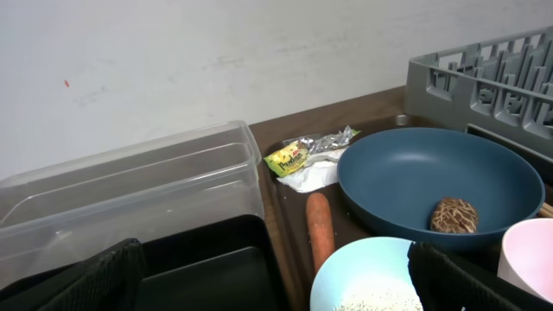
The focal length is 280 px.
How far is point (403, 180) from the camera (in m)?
0.368
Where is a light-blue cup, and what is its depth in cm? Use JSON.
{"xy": [371, 259], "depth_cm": 24.6}
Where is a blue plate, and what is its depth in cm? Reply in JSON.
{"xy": [408, 167], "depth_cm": 38.6}
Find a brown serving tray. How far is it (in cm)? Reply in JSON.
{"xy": [289, 199], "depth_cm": 37.8}
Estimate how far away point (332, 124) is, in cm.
56.5
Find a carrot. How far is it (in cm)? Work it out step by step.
Position in the image: (317, 210)
Edge pixels: (309, 234), (332, 230)
Span in the image = sqrt((332 - 309)^2 + (234 - 230)^2) = 23 px
Real span ≈ 2.4 cm
Depth = focal length * real span / span in the image = 280 * 2.4 / 23 = 29.2 cm
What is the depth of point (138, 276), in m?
0.092
